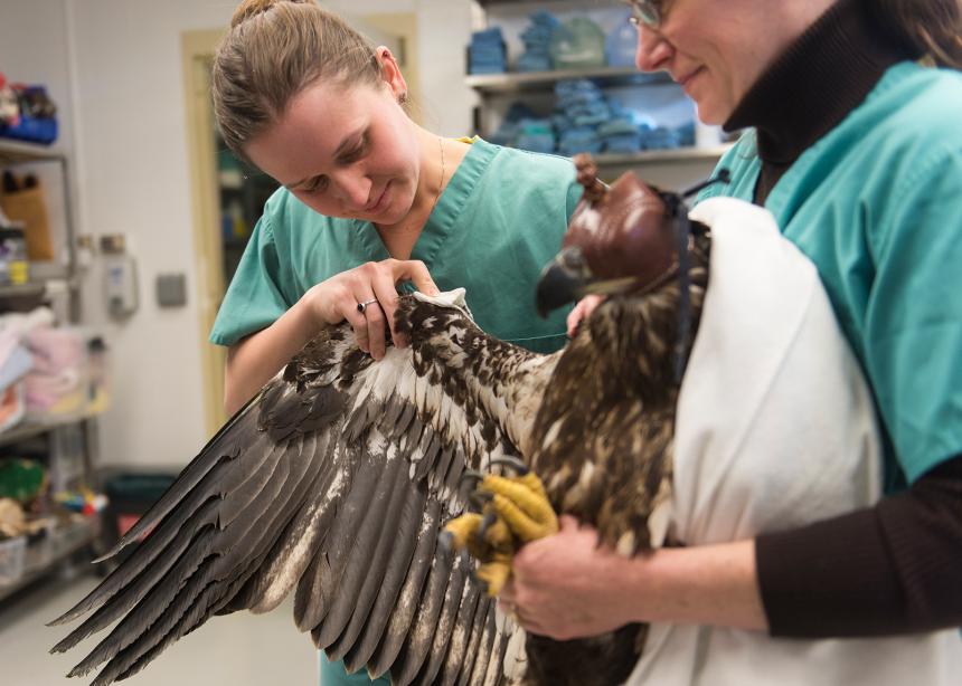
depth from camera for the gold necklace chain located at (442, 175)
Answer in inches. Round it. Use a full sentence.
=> From where the picture was taken, the gold necklace chain located at (442, 175) is about 69 inches away.
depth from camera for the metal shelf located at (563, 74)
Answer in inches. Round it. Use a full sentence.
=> From where the picture was taken, the metal shelf located at (563, 74) is about 147 inches away.
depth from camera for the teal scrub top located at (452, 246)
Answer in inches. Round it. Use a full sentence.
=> From where the picture was taken, the teal scrub top located at (452, 246) is about 68 inches away.
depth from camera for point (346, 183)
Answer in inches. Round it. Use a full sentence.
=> From where the picture was taken, point (346, 183) is about 62 inches away.
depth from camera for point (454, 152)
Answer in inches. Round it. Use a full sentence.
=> From where the picture was taken, point (454, 152) is about 70 inches away.
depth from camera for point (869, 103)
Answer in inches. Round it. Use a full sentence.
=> From where the picture was taken, point (869, 103) is about 50 inches away.
